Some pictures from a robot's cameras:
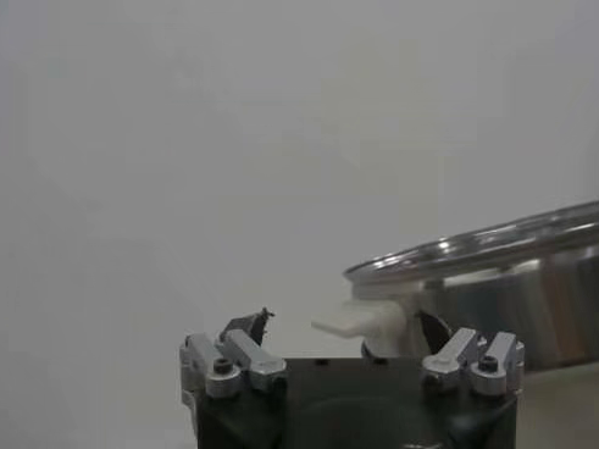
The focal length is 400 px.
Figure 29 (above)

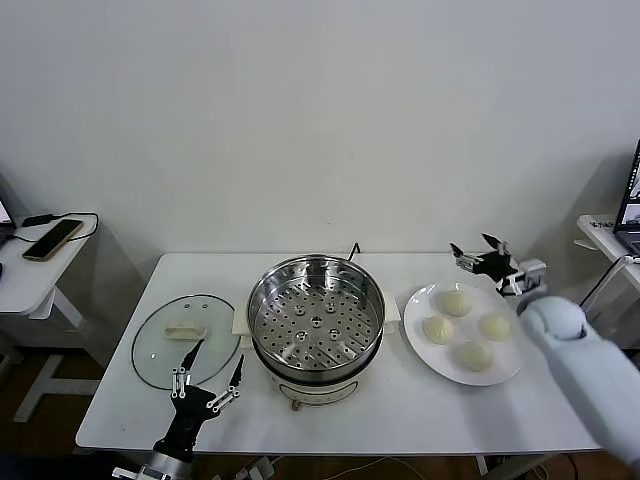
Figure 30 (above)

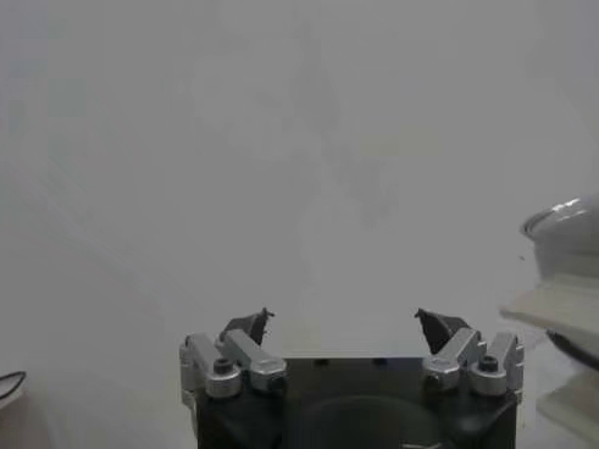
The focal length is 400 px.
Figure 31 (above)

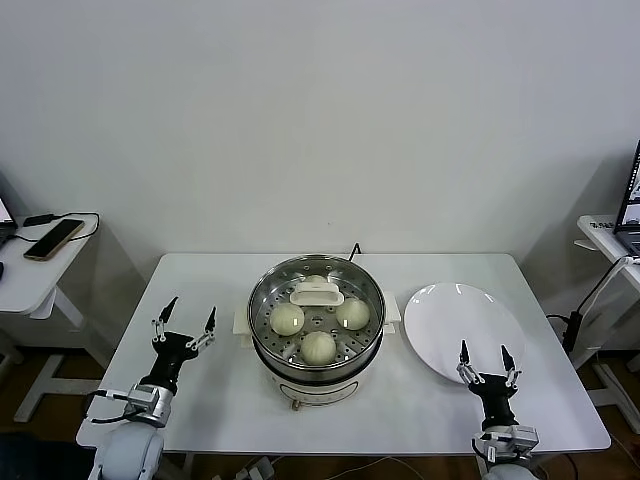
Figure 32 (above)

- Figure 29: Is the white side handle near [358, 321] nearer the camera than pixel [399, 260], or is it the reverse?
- the white side handle near [358, 321]
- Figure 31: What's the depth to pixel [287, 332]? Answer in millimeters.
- about 580 millimeters
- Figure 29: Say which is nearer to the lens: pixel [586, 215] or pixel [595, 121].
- pixel [586, 215]
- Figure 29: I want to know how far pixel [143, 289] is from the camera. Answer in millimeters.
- about 653 millimeters
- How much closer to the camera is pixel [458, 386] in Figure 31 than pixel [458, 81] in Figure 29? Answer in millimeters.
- 614 millimeters
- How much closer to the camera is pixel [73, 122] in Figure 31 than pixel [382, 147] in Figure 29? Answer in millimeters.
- 184 millimeters
